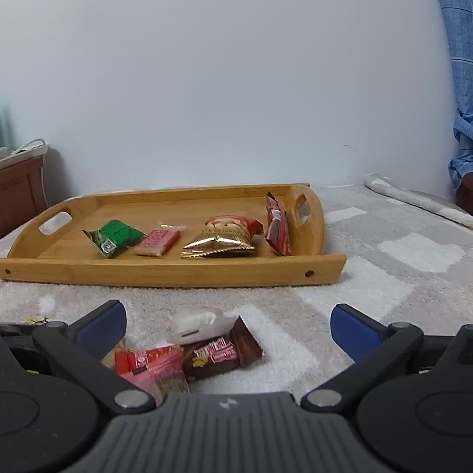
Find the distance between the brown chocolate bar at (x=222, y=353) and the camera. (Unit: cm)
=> Approx. 20.0 centimetres.
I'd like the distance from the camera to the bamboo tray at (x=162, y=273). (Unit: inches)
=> Approx. 11.3 inches.
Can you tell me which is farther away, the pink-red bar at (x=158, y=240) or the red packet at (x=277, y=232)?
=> The pink-red bar.
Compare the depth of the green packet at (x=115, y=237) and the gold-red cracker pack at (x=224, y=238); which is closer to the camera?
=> The gold-red cracker pack.
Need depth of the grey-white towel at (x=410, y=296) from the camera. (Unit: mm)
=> Approx. 249 millimetres.
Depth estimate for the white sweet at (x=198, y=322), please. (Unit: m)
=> Approx. 0.203 metres.
